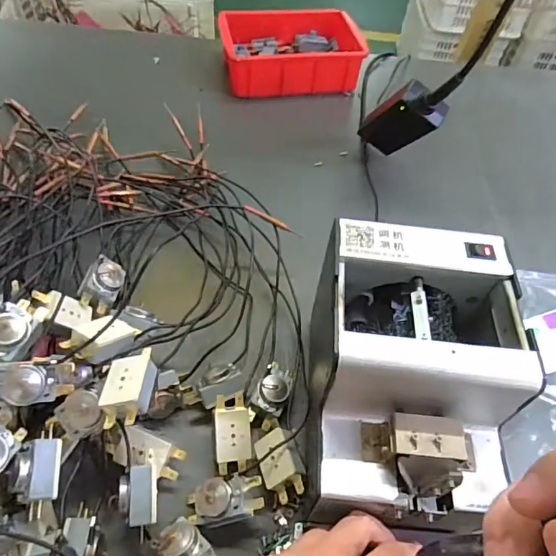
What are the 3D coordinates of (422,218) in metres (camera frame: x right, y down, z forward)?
(0.184, -0.077, 0.594)

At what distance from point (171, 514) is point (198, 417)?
7.7 cm

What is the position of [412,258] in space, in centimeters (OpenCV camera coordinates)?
(9.4, -1.3, 32.6)

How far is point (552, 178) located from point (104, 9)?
149.1 cm

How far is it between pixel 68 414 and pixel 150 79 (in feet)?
1.871

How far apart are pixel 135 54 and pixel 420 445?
27.34 inches

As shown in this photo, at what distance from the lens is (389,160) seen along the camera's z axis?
65.6cm

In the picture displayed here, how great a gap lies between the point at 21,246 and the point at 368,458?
362 mm

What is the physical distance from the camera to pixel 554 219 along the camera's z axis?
57.3 cm

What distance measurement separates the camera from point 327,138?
27.66 inches

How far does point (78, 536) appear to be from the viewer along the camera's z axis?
0.310 meters

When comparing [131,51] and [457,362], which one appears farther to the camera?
[131,51]

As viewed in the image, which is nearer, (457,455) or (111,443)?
(457,455)

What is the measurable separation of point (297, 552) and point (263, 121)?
1.883 ft

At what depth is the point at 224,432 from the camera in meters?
0.359

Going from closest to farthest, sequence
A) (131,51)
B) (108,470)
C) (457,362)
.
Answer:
(457,362) < (108,470) < (131,51)

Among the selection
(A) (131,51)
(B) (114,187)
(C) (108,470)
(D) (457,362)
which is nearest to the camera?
(D) (457,362)

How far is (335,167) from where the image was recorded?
1.963ft

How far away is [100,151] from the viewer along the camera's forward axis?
0.583 metres

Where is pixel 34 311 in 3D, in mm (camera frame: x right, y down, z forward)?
(-186, 26, 355)

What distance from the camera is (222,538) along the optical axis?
0.337m

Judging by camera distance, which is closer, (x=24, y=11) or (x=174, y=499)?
(x=174, y=499)

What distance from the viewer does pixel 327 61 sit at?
65.9cm
